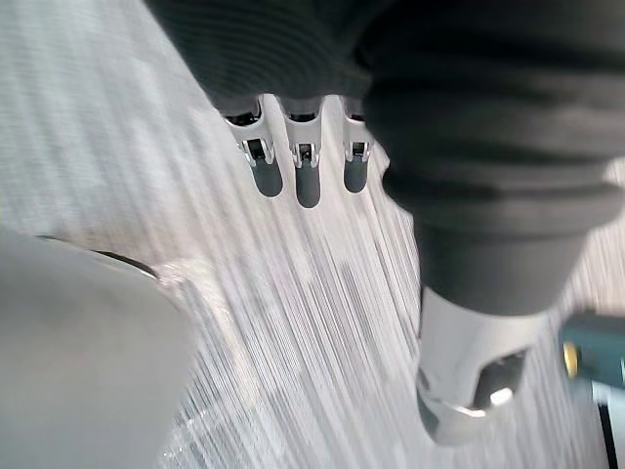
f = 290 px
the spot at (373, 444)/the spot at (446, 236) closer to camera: The spot at (446, 236).
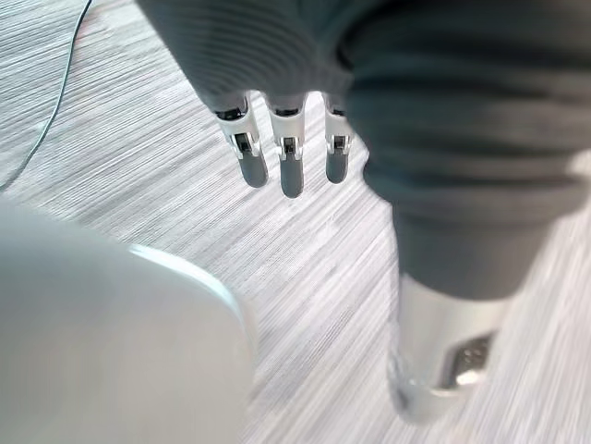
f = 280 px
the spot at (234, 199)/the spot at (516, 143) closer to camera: The spot at (516, 143).
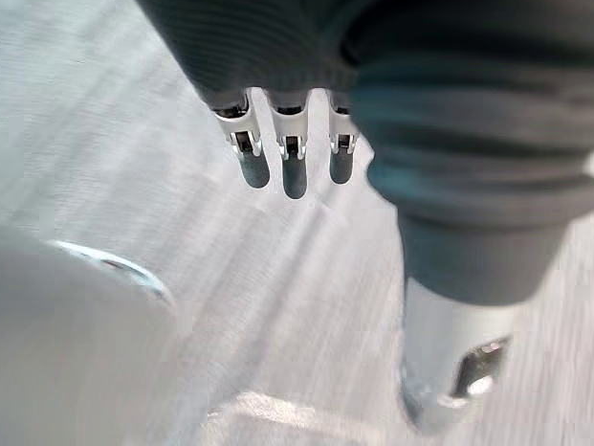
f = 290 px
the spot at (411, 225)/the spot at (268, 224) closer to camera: The spot at (411, 225).
